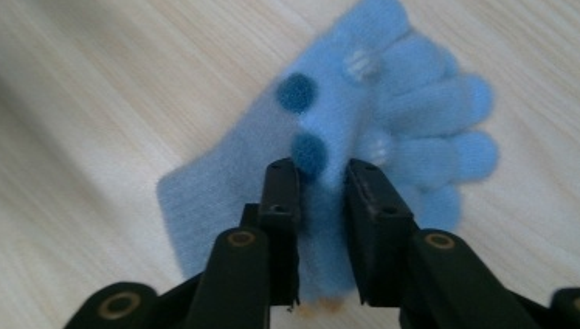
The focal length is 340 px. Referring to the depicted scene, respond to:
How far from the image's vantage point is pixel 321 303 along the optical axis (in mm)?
140

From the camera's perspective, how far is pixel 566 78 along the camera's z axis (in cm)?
14.2

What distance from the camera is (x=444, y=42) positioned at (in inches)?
5.77

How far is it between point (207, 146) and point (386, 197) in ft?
0.31

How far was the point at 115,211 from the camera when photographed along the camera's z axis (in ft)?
0.49

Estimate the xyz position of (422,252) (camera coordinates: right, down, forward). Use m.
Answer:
(0.025, 0.016, 0.063)

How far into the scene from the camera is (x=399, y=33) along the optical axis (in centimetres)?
9.9

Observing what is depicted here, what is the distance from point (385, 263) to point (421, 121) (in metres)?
0.05

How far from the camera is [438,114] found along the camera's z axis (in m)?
0.11

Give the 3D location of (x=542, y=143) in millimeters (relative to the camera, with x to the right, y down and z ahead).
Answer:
(105, -9, 140)

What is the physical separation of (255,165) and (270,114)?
0.048ft

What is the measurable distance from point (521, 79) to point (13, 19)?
9.39 inches

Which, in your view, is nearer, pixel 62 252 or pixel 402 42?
pixel 402 42

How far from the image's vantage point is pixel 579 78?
14.1 cm

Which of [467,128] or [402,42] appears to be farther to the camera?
[467,128]

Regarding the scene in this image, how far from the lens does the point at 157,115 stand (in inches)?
6.00

